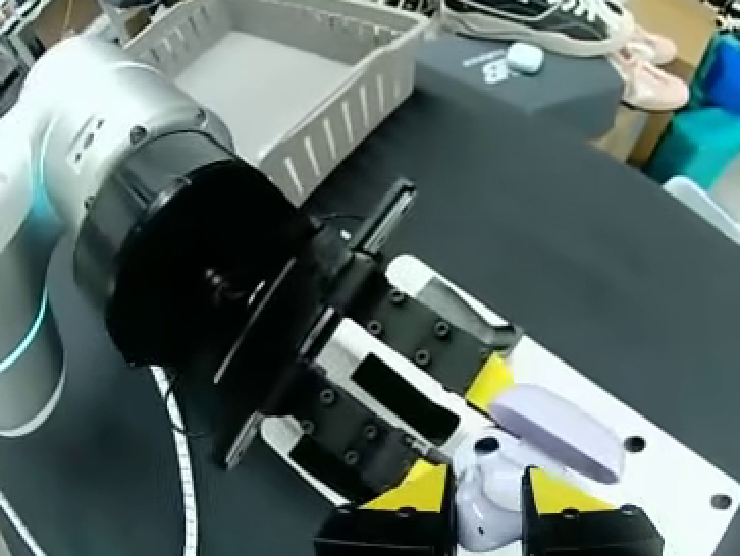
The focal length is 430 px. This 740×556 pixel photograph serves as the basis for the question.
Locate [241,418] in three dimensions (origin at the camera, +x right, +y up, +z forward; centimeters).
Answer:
(-5.2, -5.2, 15.7)

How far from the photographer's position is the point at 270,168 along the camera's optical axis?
28.0 centimetres

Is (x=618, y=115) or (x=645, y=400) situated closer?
(x=645, y=400)

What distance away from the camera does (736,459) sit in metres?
0.195

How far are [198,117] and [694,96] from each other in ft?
4.103

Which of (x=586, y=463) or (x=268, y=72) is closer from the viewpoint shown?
(x=586, y=463)

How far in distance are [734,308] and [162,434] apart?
45.2cm

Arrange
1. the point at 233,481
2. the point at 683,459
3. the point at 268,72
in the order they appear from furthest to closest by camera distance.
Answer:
the point at 268,72, the point at 233,481, the point at 683,459

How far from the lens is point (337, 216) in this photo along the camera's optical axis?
1.092ft

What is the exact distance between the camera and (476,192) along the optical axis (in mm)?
319

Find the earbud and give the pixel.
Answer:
(486,506)

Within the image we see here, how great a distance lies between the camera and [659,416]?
0.224 m

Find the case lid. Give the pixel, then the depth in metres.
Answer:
(555, 426), 0.108 metres

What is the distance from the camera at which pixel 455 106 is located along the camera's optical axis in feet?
1.191

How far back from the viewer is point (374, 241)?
6.63 inches

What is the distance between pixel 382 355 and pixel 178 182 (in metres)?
0.196

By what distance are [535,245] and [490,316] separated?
67mm

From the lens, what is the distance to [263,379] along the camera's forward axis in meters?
0.152

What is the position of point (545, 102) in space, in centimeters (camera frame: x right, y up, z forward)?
(22.2, 24.3, 51.2)
